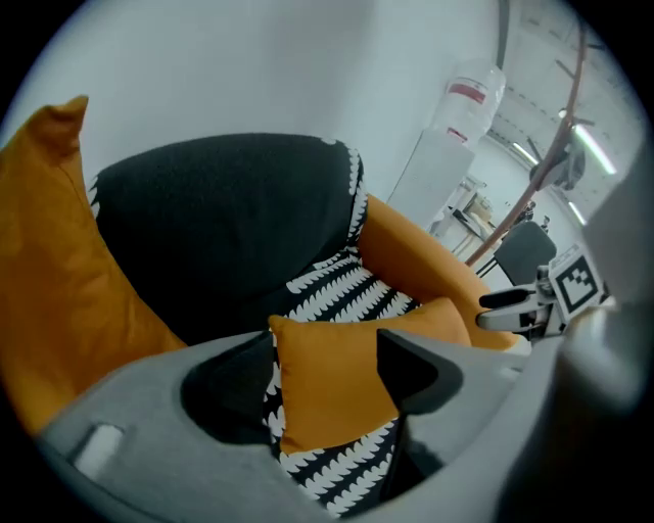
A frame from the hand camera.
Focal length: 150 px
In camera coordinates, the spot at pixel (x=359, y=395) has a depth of 136 millimetres.
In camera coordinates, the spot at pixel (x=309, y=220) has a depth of 294 millimetres.
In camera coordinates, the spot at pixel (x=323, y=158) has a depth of 259 millimetres.
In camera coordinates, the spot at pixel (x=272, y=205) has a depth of 225 millimetres.
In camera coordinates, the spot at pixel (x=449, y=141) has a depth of 495 millimetres.
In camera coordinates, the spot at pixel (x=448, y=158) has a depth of 537 millimetres.
